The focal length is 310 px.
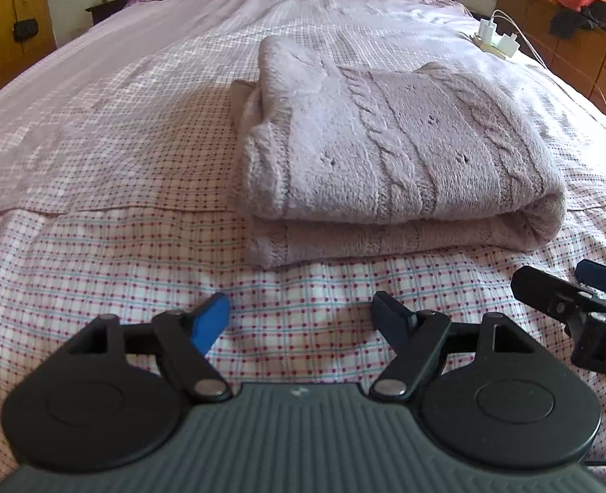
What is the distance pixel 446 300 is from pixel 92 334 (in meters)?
0.163

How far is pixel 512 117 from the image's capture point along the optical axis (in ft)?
0.557

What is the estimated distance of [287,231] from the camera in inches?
6.01

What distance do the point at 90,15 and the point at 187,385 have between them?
106.75 inches

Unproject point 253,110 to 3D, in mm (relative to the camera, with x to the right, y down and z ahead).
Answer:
(-29, -79, 168)

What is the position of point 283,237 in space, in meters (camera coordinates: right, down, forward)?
(-0.010, -0.005, 0.153)

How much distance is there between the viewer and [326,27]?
489 millimetres

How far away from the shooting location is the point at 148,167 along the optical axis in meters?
0.199

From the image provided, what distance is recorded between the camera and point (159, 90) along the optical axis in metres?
0.285

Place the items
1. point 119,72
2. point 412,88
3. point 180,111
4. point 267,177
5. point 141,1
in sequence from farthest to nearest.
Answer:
point 141,1 → point 119,72 → point 180,111 → point 412,88 → point 267,177

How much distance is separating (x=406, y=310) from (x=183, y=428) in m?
0.088

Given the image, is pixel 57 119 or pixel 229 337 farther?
pixel 57 119

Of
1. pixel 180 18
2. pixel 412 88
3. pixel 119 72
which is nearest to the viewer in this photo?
pixel 412 88

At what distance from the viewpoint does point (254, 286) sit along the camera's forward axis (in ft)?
0.504

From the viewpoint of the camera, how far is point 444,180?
143 mm

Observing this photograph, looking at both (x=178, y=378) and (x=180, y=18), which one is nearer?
(x=178, y=378)

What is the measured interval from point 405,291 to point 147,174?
0.601 feet

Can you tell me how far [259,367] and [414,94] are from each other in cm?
20.5

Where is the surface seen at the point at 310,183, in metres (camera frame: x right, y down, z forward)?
(0.003, -0.027, 0.132)

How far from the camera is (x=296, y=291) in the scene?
153mm

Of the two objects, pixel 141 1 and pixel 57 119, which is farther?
pixel 141 1

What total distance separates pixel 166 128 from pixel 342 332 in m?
0.215

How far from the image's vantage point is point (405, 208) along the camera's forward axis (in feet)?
0.460
